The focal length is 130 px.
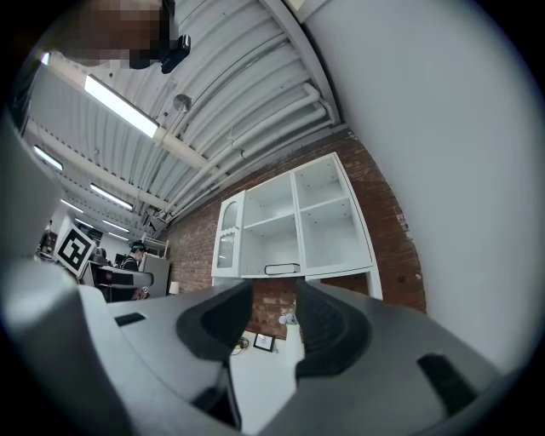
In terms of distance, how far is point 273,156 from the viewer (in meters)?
1.518

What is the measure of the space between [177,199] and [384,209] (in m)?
2.955

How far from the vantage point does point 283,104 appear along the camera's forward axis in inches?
46.63

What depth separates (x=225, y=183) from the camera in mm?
1885

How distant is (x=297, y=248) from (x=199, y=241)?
163.8cm

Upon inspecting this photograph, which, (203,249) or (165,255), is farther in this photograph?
(165,255)

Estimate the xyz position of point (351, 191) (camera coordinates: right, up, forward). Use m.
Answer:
(0.364, 0.123, 0.559)

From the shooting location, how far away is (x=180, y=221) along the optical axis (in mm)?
2807

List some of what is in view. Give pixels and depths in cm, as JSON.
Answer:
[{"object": "book", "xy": [281, 268], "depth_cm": 60.3}]

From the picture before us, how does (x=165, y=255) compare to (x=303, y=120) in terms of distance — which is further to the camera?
(x=165, y=255)

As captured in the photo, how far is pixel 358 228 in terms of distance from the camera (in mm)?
543

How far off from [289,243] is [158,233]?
491.2cm

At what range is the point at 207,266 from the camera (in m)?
1.464

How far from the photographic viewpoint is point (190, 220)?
7.779 feet

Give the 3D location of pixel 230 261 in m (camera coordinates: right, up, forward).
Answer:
(-0.296, -0.292, 0.802)

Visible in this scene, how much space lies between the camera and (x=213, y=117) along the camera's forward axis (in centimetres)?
128.5

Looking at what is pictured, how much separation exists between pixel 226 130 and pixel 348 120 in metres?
1.472
